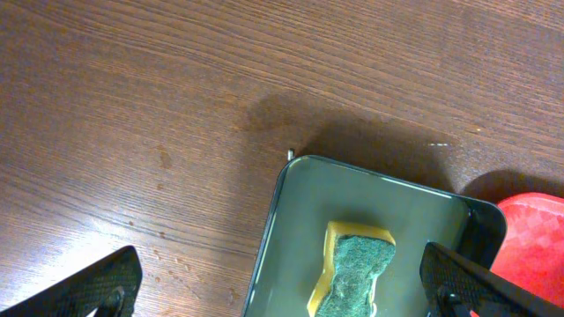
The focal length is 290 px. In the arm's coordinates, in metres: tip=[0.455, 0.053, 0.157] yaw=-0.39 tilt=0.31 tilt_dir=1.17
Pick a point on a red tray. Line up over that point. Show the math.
Red tray: pixel (530, 260)
Going straight down, the gripper lands at: (281, 170)
Gap right in the image ≈ 0.242 m
Gap up in the image ≈ -0.089 m
Image right, in the arm's axes = (cos(yaw), sin(yaw)) = (cos(-0.39), sin(-0.39)) = (0.925, -0.380)
Image up, in the arm's axes = (-sin(yaw), cos(yaw)) = (0.380, 0.925)
Move = gap right * image right + gap up * image up = 0.242 * (0.925, -0.380) + (-0.089) * (0.380, 0.925) = (0.190, -0.174) m
New position = tip + move = (0.455, 0.053) + (0.190, -0.174) = (0.645, -0.121) m
Length of the move = sqrt(0.190^2 + (-0.174)^2) = 0.258 m
Lined up before the move (within 0.02 m)? 0.258 >= 0.02, so no
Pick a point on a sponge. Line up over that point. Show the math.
Sponge: pixel (359, 251)
Going straight down, the gripper lands at: (281, 170)
Gap right in the image ≈ 0.067 m
Gap up in the image ≈ -0.065 m
Image right, in the arm's axes = (cos(yaw), sin(yaw)) = (cos(-0.39), sin(-0.39)) = (0.925, -0.380)
Image up, in the arm's axes = (-sin(yaw), cos(yaw)) = (0.380, 0.925)
Move = gap right * image right + gap up * image up = 0.067 * (0.925, -0.380) + (-0.065) * (0.380, 0.925) = (0.037, -0.086) m
New position = tip + move = (0.455, 0.053) + (0.037, -0.086) = (0.492, -0.033) m
Length of the move = sqrt(0.037^2 + (-0.086)^2) = 0.094 m
Lined up before the move (within 0.02 m)? 0.094 >= 0.02, so no
